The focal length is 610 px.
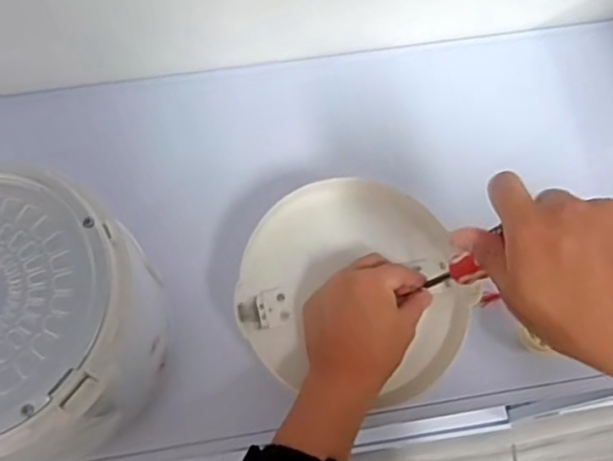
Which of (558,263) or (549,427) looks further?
(549,427)

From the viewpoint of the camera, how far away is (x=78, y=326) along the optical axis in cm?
39.6

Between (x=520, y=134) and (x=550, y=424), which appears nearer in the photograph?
(x=520, y=134)

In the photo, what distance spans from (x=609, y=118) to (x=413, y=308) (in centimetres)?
36.7

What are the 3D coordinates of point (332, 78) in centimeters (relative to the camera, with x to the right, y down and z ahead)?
(2.9, -17.1, 69.1)

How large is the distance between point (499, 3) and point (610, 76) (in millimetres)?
167

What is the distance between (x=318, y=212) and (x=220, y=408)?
0.700ft

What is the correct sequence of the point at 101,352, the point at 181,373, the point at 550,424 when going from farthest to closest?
the point at 550,424
the point at 181,373
the point at 101,352

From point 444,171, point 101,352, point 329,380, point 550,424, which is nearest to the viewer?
point 101,352

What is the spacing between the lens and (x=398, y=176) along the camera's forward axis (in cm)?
69.0

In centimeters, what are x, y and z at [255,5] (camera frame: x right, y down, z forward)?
(-7.3, -31.9, 87.1)

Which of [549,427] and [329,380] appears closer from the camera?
[329,380]

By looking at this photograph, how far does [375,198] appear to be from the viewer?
0.583 m

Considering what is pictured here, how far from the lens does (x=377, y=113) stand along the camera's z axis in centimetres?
69.7

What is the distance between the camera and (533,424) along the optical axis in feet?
4.867

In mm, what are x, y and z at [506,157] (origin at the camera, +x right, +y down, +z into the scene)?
(234, -86, 718)

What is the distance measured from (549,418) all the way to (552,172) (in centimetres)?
96.0

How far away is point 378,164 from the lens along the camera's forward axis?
686mm

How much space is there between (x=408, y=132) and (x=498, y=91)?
12.5cm

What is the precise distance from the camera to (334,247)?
0.579 metres

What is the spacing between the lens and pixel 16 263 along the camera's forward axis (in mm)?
411

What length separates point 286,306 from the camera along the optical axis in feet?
1.811

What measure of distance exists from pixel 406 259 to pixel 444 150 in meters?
0.182
